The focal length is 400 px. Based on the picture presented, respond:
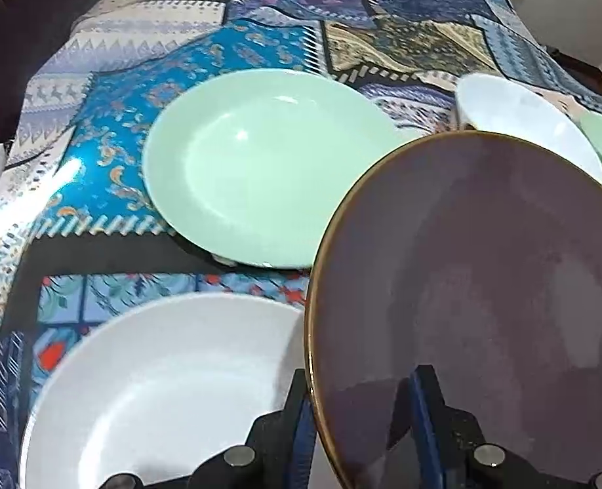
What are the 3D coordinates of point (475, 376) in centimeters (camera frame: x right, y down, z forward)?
(5.9, 4.5, 12.3)

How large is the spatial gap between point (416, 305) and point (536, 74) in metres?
0.485

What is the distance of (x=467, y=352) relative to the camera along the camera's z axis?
4.98 inches

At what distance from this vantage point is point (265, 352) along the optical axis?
0.593ft

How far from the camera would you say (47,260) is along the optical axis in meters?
0.199

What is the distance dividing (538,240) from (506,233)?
0.058ft

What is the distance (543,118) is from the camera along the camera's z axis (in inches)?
11.75

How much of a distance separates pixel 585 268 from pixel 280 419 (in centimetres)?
14.7

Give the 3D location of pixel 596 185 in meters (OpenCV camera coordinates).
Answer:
(0.140, -0.032, 0.155)

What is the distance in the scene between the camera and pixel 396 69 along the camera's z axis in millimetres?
339

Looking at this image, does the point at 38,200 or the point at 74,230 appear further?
the point at 38,200

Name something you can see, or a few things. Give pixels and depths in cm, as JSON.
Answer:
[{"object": "white plate", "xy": [157, 398], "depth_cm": 16.7}, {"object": "mint green plate", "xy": [261, 168], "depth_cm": 26.0}, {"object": "dark purple plate", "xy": [498, 299], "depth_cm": 13.8}]

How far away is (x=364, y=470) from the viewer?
95 mm

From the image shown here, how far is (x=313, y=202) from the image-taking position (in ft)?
0.816

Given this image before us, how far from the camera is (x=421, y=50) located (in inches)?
14.84

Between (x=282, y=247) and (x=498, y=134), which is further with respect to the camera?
(x=282, y=247)

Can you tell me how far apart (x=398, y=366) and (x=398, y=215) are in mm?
50

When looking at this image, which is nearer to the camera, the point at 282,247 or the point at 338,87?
the point at 282,247
